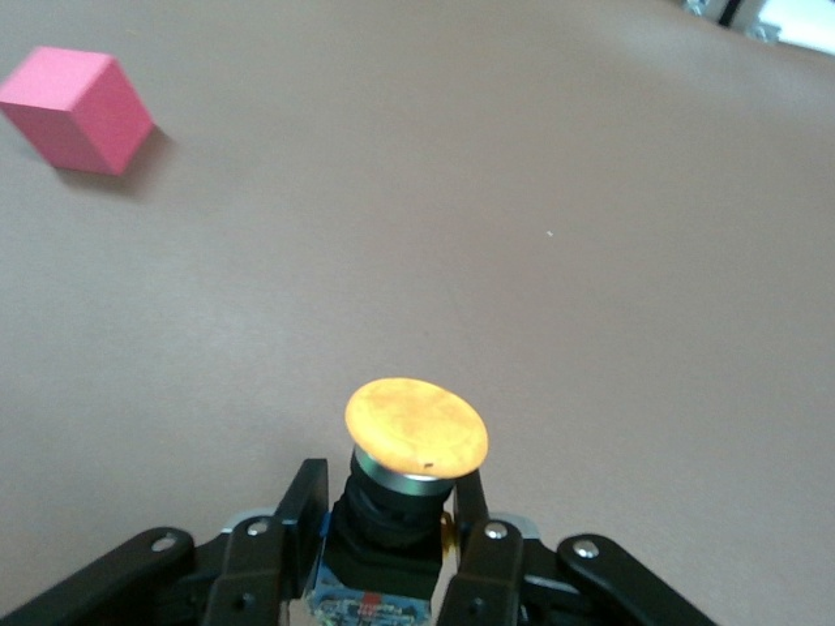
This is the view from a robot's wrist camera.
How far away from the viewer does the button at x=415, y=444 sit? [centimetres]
12.0 cm.
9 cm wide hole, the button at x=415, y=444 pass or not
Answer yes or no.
Yes.
